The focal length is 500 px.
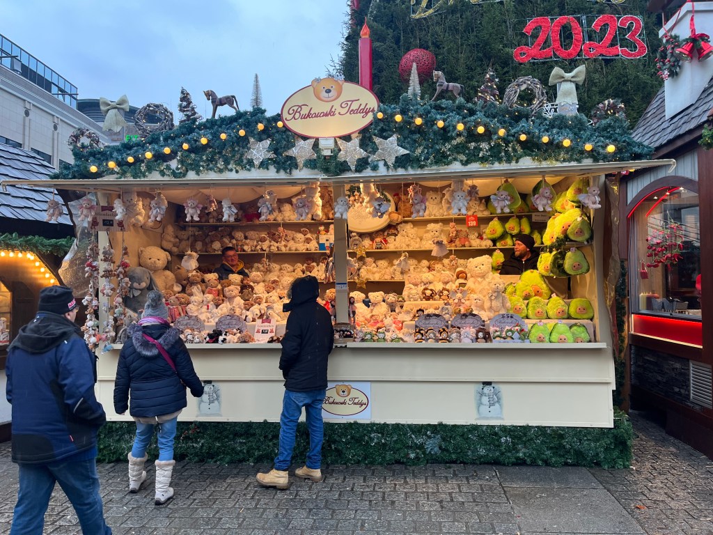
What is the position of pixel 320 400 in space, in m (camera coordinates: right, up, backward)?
(-0.33, -1.21, -4.52)

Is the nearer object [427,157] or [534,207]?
[427,157]

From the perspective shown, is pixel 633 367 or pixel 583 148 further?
pixel 633 367

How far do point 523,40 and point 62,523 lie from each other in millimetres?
16676

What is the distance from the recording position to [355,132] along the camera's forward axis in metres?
4.91

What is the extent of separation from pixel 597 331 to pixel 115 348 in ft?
16.6

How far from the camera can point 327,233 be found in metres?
7.37

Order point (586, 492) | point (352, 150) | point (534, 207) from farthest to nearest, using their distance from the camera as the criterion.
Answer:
point (534, 207) → point (352, 150) → point (586, 492)

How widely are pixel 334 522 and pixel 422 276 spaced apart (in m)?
3.79

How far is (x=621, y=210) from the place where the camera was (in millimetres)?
7578

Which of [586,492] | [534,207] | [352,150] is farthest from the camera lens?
[534,207]

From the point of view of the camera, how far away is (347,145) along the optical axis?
16.5 ft

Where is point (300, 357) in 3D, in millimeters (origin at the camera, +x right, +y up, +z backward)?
(-496, -791, -4387)

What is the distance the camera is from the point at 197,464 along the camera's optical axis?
5.09m

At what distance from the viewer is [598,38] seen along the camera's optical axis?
597 inches

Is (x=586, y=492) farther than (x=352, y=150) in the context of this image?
No

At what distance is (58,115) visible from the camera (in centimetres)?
1366

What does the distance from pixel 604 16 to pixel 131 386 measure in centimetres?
1636

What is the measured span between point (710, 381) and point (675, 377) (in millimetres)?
794

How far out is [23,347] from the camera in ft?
9.67

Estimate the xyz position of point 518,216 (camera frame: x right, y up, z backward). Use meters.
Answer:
(2.26, 0.71, -6.93)

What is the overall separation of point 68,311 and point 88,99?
2170 cm

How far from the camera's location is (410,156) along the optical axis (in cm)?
496
